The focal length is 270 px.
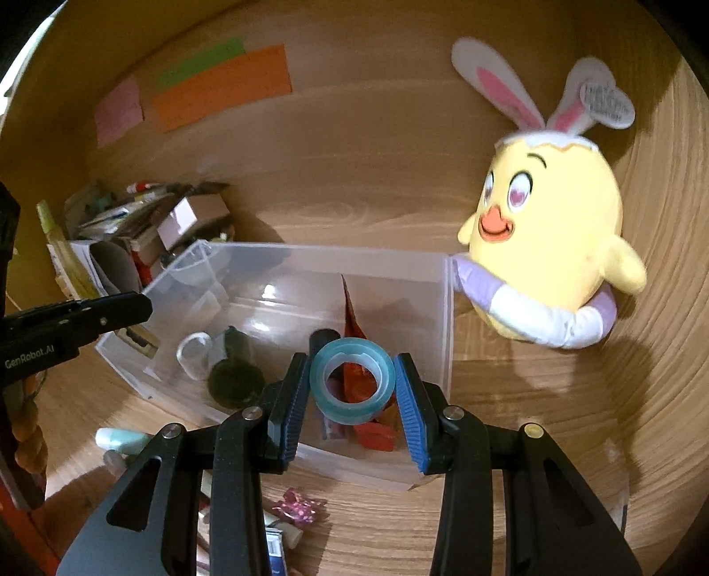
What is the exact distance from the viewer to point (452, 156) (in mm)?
249

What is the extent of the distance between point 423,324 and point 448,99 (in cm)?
22.7

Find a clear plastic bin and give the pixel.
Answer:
(446,319)

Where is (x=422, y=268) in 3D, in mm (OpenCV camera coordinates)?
(59, -20, 213)

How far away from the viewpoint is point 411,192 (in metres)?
0.286

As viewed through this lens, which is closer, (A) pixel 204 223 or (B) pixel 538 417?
(B) pixel 538 417

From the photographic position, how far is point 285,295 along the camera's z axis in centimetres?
27.5

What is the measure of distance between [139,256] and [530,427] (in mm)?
401

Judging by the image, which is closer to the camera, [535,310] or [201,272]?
[535,310]

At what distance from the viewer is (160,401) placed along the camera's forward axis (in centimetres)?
20.0

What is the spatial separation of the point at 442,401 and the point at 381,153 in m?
0.259

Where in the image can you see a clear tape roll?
(194,355)

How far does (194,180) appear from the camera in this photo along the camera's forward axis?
0.315 meters

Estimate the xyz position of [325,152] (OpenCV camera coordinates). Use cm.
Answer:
(-2.7, -15.7, 27.4)

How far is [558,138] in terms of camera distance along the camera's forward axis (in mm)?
131

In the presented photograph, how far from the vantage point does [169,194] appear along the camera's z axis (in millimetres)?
289

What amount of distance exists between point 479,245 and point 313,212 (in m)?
0.204

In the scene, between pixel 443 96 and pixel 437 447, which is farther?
pixel 443 96

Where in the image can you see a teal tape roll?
(352, 380)

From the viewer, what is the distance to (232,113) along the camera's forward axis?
9.88 inches
